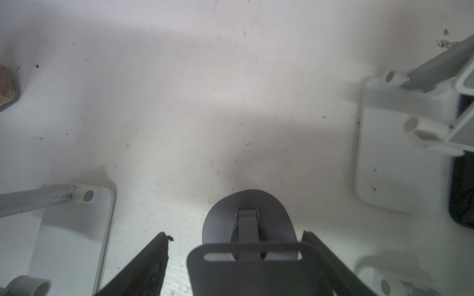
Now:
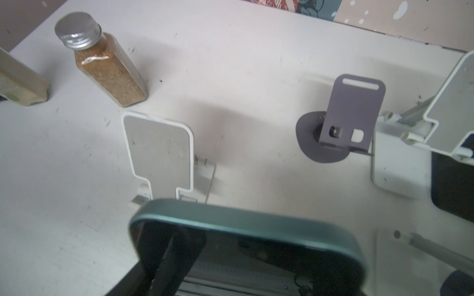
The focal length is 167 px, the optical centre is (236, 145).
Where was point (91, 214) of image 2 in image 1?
out of view
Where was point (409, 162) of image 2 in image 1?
[416, 155]
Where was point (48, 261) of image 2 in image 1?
out of view
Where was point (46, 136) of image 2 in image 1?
out of view
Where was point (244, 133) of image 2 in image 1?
[159, 135]
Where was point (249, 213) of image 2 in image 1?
moved
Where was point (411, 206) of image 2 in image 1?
[414, 226]
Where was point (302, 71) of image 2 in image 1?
[250, 16]
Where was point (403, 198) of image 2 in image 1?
[402, 214]
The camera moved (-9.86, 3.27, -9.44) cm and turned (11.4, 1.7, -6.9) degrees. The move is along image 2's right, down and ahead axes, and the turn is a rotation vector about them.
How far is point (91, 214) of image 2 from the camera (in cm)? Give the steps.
Same point in image 1: out of view, so can't triangulate
Depth by eye ≈ 22.5 cm
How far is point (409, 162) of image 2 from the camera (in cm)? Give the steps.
Same point in image 1: (416, 155)
Lens distortion: small
Without the rotation = (416, 155) rotated by (-11.4, -1.7, 6.9) degrees = (409, 210)
Parallax in y = 210 − 162 = 48 px
Pixels from centre = 210 − 145 = 65 px
Depth = (focal length × move down − pixels from centre × move ahead) / parallax = (167 × 3.27 − 65 × (-9.44)) / 48 = (546.09 − (-613.6)) / 48 = 1159.69 / 48 = 24.2 cm
